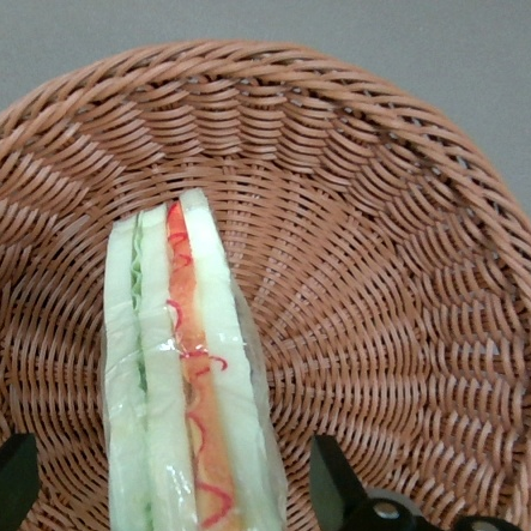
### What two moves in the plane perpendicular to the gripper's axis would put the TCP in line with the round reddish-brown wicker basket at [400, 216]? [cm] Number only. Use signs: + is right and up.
(10.0, 7.9)

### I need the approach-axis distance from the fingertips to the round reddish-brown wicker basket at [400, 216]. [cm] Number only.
6.4

